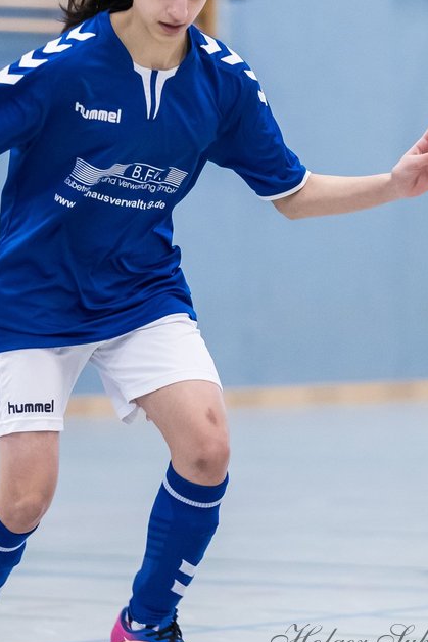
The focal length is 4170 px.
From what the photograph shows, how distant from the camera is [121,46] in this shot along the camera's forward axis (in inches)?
307

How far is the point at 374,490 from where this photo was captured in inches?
648

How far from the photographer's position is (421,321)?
32222 millimetres

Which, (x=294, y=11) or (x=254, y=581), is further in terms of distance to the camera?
(x=294, y=11)

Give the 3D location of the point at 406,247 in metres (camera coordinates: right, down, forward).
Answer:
(1.47, -0.56, 31.98)

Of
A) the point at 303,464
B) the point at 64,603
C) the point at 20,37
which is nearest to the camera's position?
the point at 64,603

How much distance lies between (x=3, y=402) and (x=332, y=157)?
23457 mm

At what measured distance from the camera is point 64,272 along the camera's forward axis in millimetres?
7789

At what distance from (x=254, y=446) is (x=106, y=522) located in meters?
7.18

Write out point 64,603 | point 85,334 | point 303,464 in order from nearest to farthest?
point 85,334
point 64,603
point 303,464

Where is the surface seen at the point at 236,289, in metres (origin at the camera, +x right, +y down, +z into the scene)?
(0.16, -0.23, 30.34)

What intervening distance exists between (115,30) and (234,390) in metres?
22.6

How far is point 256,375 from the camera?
101 ft

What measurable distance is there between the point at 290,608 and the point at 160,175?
251 centimetres

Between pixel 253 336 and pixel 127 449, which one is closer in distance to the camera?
pixel 127 449

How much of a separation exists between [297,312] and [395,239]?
1.30m

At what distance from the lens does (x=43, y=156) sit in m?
7.79

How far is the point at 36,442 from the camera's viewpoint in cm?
757

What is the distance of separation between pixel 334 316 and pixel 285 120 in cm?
179

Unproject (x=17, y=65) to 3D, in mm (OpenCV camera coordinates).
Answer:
(-363, -472, 7724)

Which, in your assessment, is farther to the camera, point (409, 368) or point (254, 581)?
point (409, 368)

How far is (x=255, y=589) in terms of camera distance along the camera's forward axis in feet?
35.7

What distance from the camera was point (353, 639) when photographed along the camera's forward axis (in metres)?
9.12
